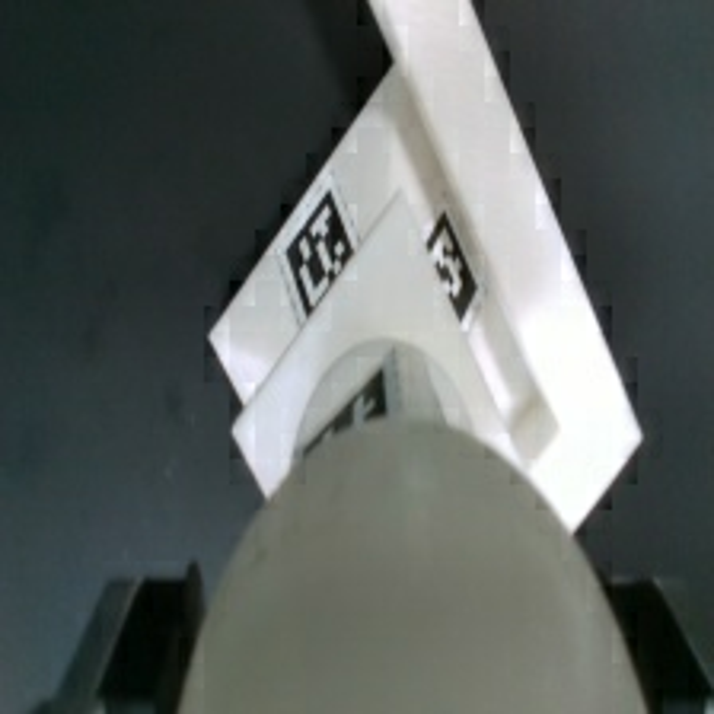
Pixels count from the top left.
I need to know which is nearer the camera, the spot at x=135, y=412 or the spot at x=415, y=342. The closer one is the spot at x=415, y=342.
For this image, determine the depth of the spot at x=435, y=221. Looks like 0.175 m.
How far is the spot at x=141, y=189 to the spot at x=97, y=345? They're about 0.039 m apart.
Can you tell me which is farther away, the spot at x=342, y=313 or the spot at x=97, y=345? The spot at x=97, y=345 is further away.
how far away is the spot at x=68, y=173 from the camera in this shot About 0.185 m.
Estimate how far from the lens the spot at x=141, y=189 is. Close to 0.186 m.
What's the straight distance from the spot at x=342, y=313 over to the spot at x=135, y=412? Just about 0.109 m.
